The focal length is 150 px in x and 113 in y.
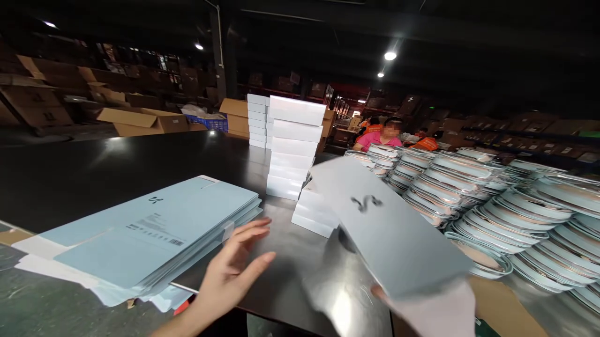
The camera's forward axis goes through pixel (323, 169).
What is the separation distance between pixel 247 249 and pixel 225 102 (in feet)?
8.107

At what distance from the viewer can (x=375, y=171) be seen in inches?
28.72

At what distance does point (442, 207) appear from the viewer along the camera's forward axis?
493 millimetres

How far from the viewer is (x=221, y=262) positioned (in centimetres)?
18.0

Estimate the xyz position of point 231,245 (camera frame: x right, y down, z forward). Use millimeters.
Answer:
(-118, 130, 192)

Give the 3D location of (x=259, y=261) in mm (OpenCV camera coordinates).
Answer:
(-79, 154, 188)

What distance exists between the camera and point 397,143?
4.686ft

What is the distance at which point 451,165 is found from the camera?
463mm

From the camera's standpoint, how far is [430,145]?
3.149m

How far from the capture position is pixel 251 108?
3.447ft

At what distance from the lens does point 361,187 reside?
0.160m

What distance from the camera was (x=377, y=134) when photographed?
1.465m

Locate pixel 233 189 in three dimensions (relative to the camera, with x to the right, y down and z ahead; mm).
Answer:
(-278, 81, 468)
